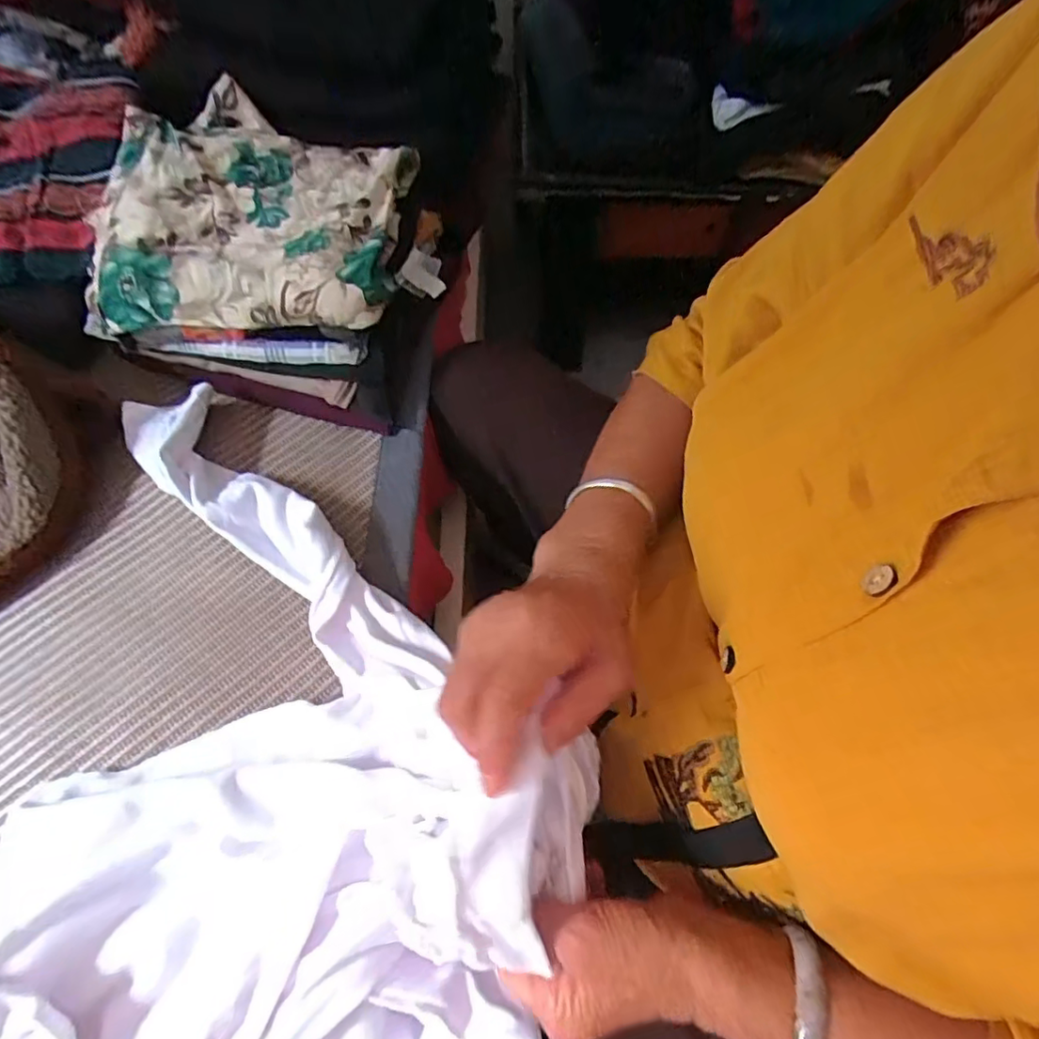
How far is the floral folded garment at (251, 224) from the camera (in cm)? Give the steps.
Edges: (94, 216), (403, 216)
Actual size ≈ 25.4 cm
Size in the image = 403 - 94 = 309 px
Focal length ≈ 570 px
Depth = focal length · actual size / size in the image = 570 · 25.4 / 309 = 46.9 cm
